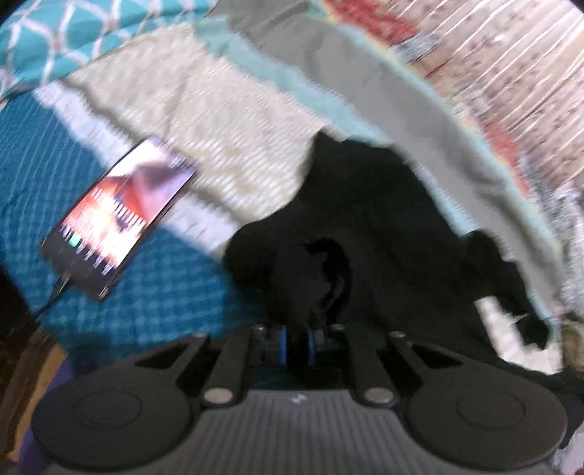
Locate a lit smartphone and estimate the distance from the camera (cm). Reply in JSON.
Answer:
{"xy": [120, 215], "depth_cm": 19.2}

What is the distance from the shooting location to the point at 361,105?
498 millimetres

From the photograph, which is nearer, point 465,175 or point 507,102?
point 465,175

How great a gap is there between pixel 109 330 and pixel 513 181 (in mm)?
991

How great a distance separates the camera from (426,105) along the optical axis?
53.2 centimetres

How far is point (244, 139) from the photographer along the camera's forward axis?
0.297 meters

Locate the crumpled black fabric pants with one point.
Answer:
(383, 226)

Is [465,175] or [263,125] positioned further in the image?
[465,175]

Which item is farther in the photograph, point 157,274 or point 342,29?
point 342,29

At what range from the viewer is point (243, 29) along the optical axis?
42.6 cm

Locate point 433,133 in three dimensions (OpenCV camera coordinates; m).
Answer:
(0.318, -0.277, 0.545)

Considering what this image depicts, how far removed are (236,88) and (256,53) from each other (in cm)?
16.7

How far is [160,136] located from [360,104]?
1.360 ft

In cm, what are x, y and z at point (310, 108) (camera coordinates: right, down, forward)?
(2.0, -24.0, 41.6)

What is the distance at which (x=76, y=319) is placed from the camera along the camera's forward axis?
5.86 inches

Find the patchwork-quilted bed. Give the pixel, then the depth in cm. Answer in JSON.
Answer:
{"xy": [226, 121], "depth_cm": 30.6}

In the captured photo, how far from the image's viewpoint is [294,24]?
46.6 centimetres

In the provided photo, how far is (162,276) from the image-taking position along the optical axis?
19.0 cm

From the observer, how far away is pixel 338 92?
0.479 meters

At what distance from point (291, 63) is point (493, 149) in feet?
2.510
